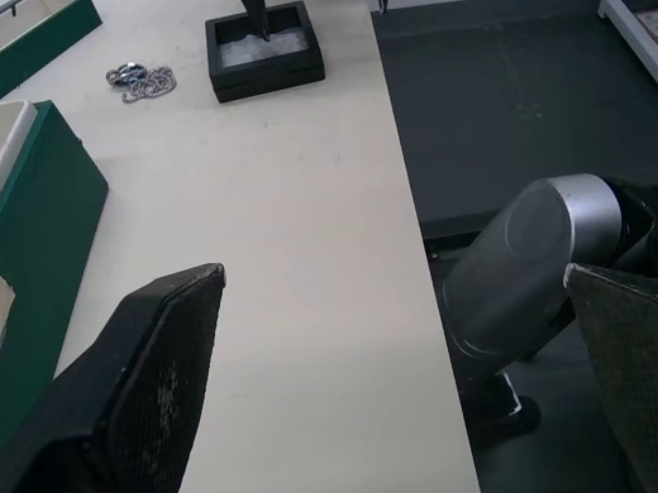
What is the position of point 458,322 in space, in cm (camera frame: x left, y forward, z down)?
(-12.3, 47.4, 7.2)

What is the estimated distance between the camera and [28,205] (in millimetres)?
210

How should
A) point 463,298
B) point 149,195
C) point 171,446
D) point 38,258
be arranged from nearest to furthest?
1. point 171,446
2. point 38,258
3. point 149,195
4. point 463,298

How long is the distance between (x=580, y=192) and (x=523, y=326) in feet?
0.45

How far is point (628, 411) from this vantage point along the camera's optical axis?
0.08 meters

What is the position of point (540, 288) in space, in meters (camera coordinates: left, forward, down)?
(-0.167, 0.389, 0.033)

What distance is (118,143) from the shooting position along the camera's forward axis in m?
0.31

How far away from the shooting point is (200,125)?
1.014 feet

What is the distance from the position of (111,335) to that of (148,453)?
16mm

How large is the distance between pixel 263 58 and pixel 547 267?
0.829 ft

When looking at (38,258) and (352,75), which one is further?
(352,75)

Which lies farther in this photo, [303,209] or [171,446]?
[303,209]

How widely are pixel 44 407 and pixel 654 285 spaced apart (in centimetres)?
8.7

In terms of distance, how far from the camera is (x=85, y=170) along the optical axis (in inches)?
10.08

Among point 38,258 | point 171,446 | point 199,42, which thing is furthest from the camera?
point 199,42

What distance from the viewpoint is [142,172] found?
289 mm

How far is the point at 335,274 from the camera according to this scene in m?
0.23

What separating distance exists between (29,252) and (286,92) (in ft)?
0.57

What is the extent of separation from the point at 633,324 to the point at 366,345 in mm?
134

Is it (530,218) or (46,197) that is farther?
(530,218)

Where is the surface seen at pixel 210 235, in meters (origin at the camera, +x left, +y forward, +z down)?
(0.058, 0.253, -0.006)

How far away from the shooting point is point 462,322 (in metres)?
0.47

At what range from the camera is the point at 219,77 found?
310 millimetres
